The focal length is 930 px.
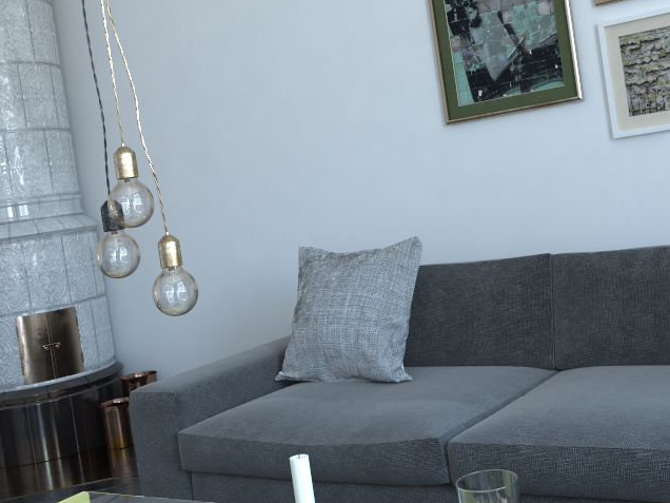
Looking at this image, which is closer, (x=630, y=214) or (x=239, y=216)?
(x=630, y=214)

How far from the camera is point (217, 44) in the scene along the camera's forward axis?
4.18 m

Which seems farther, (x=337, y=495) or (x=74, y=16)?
(x=74, y=16)

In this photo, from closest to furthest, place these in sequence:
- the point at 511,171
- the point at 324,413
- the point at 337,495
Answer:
the point at 337,495 → the point at 324,413 → the point at 511,171

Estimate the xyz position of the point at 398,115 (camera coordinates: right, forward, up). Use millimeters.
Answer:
(255, 3676, 544)

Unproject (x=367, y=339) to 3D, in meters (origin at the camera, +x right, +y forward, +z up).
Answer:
(0.11, 3.04, -0.28)

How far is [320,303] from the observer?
3184mm

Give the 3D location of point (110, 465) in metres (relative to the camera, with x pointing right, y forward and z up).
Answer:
(-0.95, 4.09, -0.91)

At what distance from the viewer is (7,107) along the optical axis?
4.33m

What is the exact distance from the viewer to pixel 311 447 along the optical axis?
2628mm

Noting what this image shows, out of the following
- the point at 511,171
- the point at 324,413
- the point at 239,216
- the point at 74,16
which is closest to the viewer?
the point at 324,413

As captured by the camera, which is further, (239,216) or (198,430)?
(239,216)

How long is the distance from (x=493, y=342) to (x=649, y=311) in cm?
54

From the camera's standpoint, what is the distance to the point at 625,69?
3115 mm

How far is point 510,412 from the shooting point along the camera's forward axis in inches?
96.0

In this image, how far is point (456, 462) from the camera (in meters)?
2.34

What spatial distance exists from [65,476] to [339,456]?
1899 mm

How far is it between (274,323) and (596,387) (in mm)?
1950

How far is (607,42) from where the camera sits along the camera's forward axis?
3130 mm

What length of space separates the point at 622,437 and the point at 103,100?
3.33m

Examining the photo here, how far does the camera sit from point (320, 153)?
3925mm

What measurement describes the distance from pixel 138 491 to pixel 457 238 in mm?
1553

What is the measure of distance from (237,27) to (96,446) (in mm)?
2041
